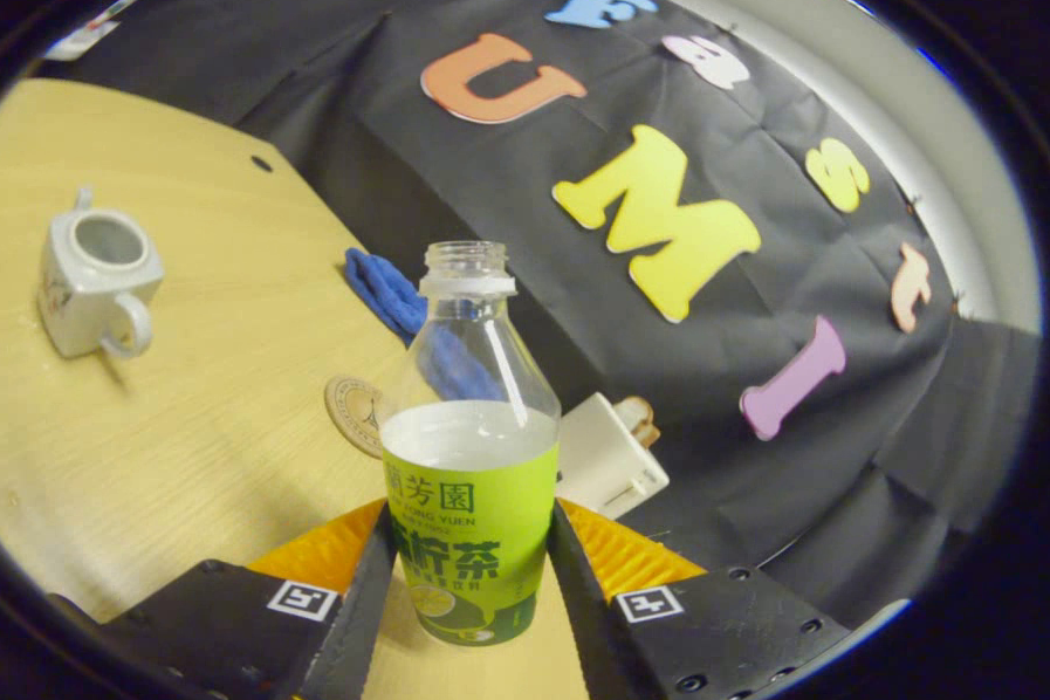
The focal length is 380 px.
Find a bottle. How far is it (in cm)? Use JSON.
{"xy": [468, 409], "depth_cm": 10.5}
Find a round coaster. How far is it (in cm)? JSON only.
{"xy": [354, 395], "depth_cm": 32.6}
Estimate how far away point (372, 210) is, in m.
0.683
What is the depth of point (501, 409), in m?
0.106
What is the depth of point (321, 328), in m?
0.379
